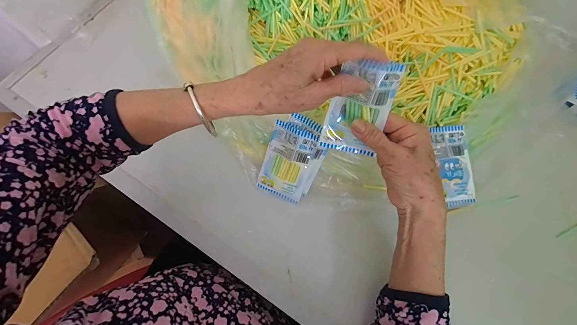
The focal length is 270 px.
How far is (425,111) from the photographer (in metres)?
0.39

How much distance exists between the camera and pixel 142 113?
25.1cm

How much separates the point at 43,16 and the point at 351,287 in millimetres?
660

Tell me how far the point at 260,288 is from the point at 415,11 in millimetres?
474

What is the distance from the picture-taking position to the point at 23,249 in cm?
20.8

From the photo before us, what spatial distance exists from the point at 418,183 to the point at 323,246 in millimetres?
169

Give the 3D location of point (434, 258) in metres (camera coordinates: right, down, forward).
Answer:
(0.141, 0.092, 0.264)

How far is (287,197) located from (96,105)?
24.0 cm

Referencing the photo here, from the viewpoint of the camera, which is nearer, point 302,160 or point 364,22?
point 302,160

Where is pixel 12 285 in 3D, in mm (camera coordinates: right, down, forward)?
(-198, 88, 197)

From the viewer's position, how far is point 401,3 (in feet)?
1.42

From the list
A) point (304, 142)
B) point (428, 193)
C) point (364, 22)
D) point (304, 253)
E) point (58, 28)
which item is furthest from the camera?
point (58, 28)

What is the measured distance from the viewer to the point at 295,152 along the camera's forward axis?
0.35 metres

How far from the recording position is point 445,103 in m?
0.39

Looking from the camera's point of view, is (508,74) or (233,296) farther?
(508,74)

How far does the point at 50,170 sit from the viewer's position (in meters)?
0.23

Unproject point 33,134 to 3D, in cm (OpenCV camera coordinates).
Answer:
(-22.6, -2.4, 24.2)

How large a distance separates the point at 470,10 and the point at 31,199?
581mm

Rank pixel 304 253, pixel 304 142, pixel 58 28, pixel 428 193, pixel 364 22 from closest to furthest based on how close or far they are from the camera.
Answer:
pixel 428 193
pixel 304 142
pixel 304 253
pixel 364 22
pixel 58 28

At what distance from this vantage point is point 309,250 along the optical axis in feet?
1.25

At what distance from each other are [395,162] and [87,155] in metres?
0.30

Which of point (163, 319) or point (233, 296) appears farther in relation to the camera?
point (233, 296)

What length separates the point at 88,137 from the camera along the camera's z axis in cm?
25.2
